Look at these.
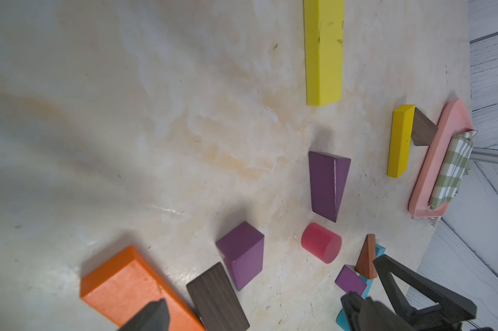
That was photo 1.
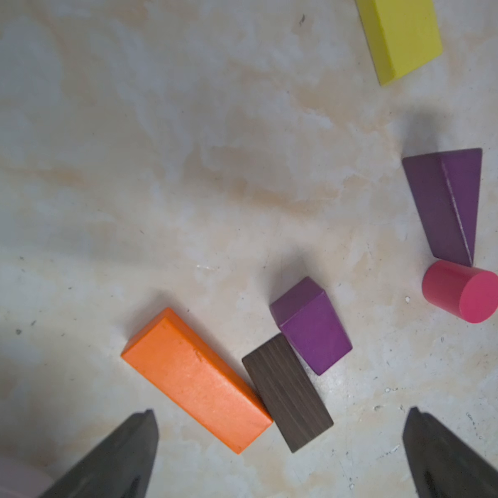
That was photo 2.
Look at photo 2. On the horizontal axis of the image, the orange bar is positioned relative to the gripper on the left.
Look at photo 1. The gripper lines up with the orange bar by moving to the left.
